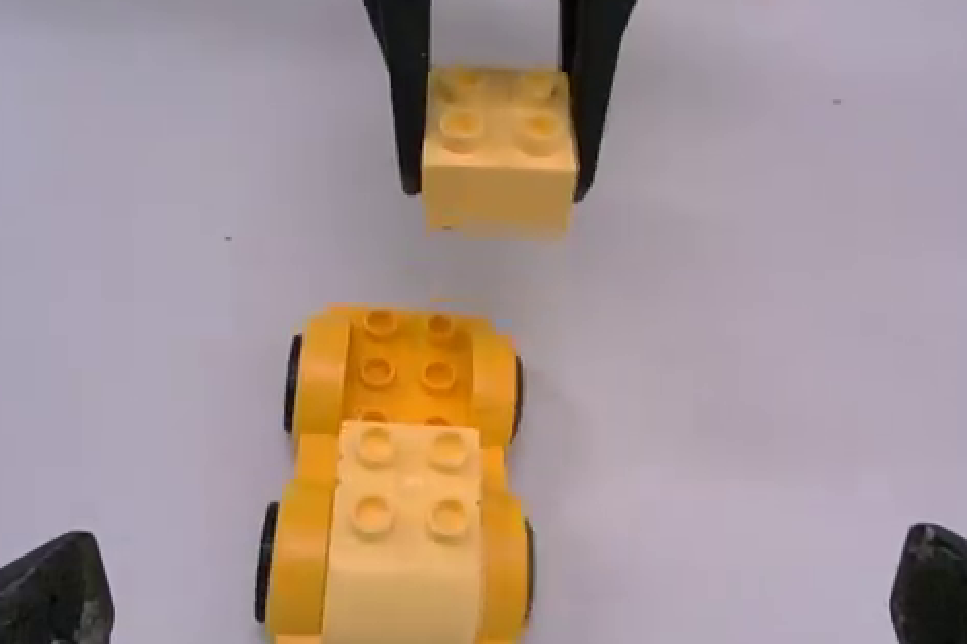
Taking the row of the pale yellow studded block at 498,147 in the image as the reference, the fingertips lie below it.
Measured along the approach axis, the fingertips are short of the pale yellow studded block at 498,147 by 9.3 centimeters.
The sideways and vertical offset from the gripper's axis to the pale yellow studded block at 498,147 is 0.1 centimeters left and 2.4 centimeters up.
